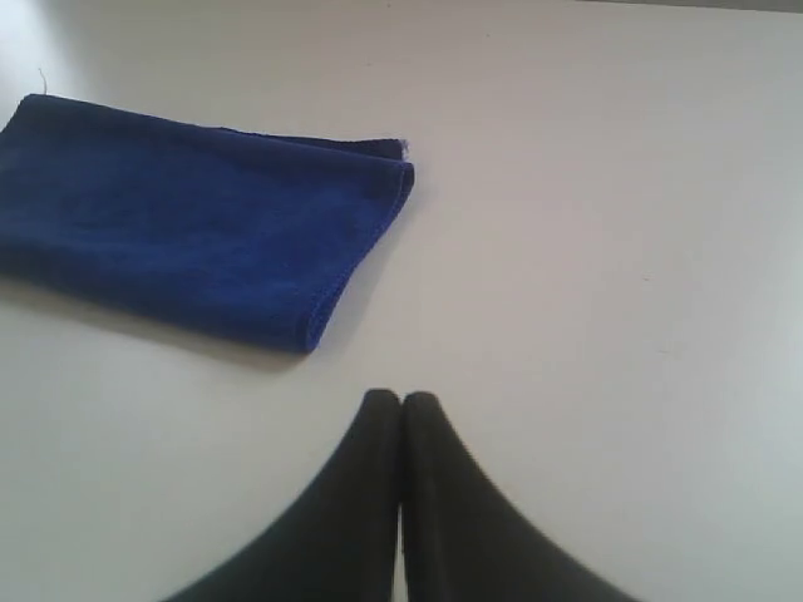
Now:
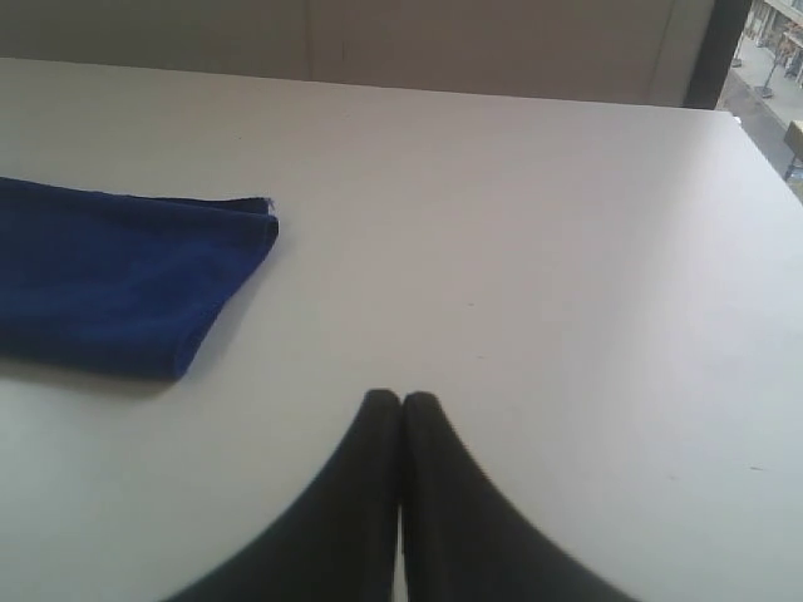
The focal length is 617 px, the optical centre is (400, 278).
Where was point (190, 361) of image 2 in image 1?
[320, 333]
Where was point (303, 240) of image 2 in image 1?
[441, 190]
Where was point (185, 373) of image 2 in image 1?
[316, 345]
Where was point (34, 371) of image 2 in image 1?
[162, 332]
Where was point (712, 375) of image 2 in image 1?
out of view
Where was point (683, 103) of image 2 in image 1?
out of view
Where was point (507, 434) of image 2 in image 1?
[701, 459]
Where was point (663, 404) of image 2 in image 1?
out of view
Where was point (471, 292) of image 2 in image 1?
[646, 265]
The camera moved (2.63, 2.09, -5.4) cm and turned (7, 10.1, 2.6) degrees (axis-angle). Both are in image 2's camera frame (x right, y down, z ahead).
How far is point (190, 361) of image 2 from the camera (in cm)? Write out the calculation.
In image 1: (320, 333)
Lens distortion: small
With the camera's turn undone = (320, 333) rotated by (-7, -10.1, -2.6) degrees = (207, 421)
Parallax in y = 421 - 361 = 60 px
Pixels from centre = 421 - 278 = 143 px
Depth = (focal length · move down - pixels from centre · move ahead) / parallax = (617 · 2.09 - 143 · (-5.4)) / 60 = (1289.53 - (-772.2)) / 60 = 2061.73 / 60 = 34.4 cm
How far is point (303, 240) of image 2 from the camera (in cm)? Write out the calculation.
In image 1: (441, 190)
Lens distortion: small
With the camera's turn undone = (441, 190) rotated by (-7, -10.1, -2.6) degrees = (330, 267)
Parallax in x = 330 - 303 = 27 px
Pixels from centre = 330 - 400 = -70 px
Depth = (focal length · move right - pixels from centre · move ahead) / parallax = (617 · 2.63 - (-70) · (-5.4)) / 27 = (1622.71 - 378) / 27 = 1244.71 / 27 = 46.1 cm
